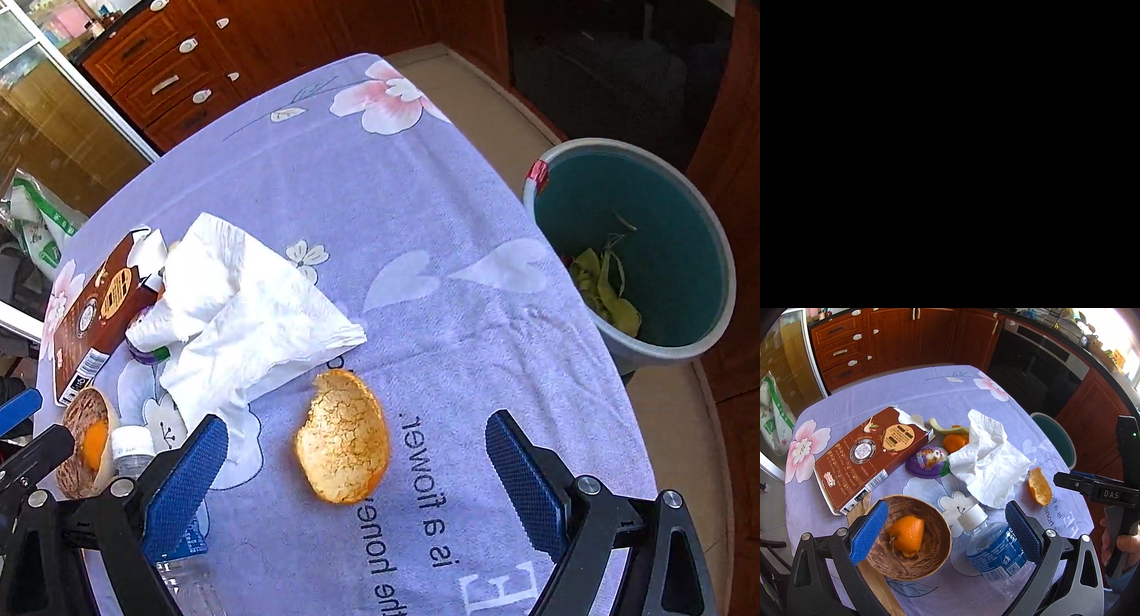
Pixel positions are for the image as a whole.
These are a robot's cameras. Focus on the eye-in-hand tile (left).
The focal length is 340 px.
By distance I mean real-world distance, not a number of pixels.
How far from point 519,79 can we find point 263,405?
104.2 cm

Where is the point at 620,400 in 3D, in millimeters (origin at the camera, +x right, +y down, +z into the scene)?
(129, 47, 142)

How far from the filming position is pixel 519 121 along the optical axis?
87.2 cm

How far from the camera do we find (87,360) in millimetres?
223

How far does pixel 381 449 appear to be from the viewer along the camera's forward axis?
153mm

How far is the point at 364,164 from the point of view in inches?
9.93

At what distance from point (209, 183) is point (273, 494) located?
299 millimetres

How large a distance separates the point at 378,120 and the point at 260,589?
0.368 m

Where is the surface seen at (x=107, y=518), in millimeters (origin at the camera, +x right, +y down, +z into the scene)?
(-60, 47, 46)

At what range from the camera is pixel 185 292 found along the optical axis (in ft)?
0.639

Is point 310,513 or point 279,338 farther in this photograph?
point 279,338

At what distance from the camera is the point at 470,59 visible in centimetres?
94.4

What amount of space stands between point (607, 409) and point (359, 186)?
0.723 ft

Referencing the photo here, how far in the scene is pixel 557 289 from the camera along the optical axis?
175 millimetres

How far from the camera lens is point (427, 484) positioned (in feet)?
0.495

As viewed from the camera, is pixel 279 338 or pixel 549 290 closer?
pixel 549 290

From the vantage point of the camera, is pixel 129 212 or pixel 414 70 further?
pixel 414 70
